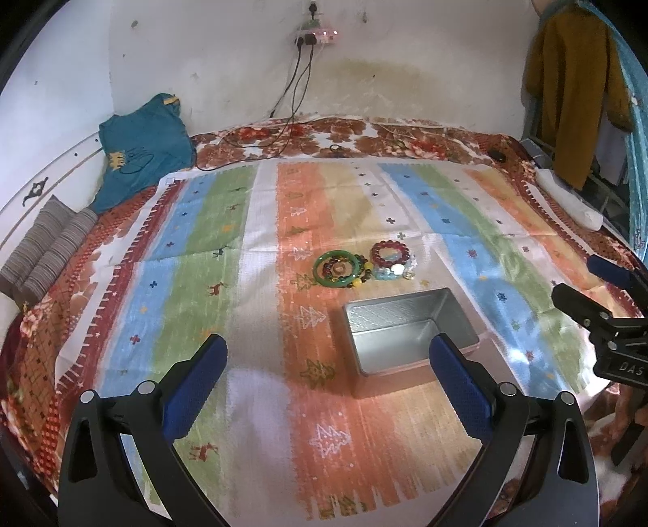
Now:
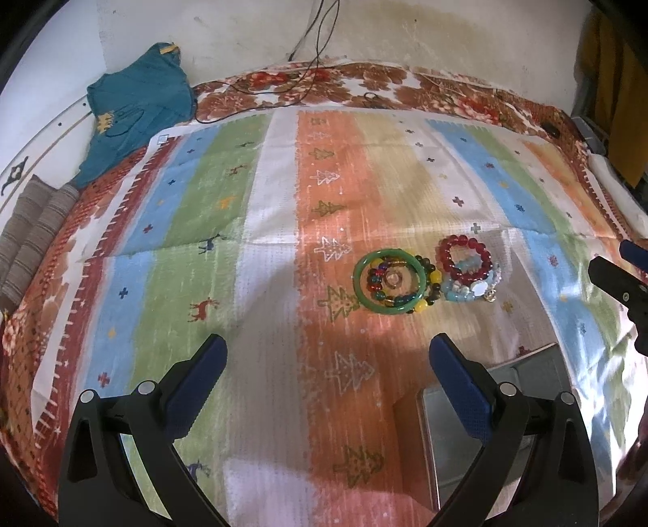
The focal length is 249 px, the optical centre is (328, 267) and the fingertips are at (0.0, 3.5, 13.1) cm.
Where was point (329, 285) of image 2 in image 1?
[297, 272]
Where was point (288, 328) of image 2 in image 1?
[271, 295]
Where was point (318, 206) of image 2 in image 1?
[291, 230]
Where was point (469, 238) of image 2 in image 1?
[394, 242]
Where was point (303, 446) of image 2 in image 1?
[280, 357]
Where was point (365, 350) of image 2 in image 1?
[320, 306]
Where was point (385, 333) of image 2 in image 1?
[333, 297]
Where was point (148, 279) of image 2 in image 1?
[174, 274]
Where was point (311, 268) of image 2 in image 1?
[286, 264]
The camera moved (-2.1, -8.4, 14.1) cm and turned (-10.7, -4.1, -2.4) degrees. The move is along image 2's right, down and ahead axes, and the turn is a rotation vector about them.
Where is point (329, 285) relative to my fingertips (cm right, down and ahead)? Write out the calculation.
In image 1: (297, 272)
Lens distortion: small
Without the rotation = (297, 272) rotated by (10.7, 4.1, 2.4) degrees = (315, 224)
Shift in y = 224 - 285 = -61 px
Pixels from centre = 224 - 267 = -43 px
Depth = (focal length · move down - pixels from centre · move ahead) / shift = (249 · (-8.4) - (-43) · 14.1) / (-61) = (-2091.6 - (-606.3)) / (-61) = -1485.3 / (-61) = 24.3 cm
Right of the camera = (x - centre x) · depth / focal length = (329 - 328) · 24.3 / 249 = 0.1 cm
Down from the camera = (y - centre y) · depth / focal length = (285 - 267) · 24.3 / 249 = 1.8 cm
From the fingertips = (right, down, depth) - fingertips = (0.1, 1.8, 24.3) - (0.0, 3.5, 13.1) = (0.1, -1.7, 11.2) cm
Is that point where the fingertips would close? no
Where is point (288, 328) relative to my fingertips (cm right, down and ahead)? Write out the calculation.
In image 1: (271, 295)
Lens distortion: small
Without the rotation = (271, 295) rotated by (10.7, 4.1, 2.4) degrees = (290, 246)
Shift in y = 246 - 328 = -82 px
Pixels from centre = 246 - 267 = -21 px
Depth = (focal length · move down - pixels from centre · move ahead) / shift = (249 · (-8.4) - (-21) · 14.1) / (-82) = (-2091.6 - (-296.1)) / (-82) = -1795.5 / (-82) = 21.9 cm
Right of the camera ≈ -3.6 cm
Down from the camera ≈ 5.5 cm
From the fingertips = (right, down, depth) - fingertips = (-3.6, 5.5, 21.9) - (0.0, 3.5, 13.1) = (-3.6, 2.0, 8.8) cm
Is that point where the fingertips would close? no
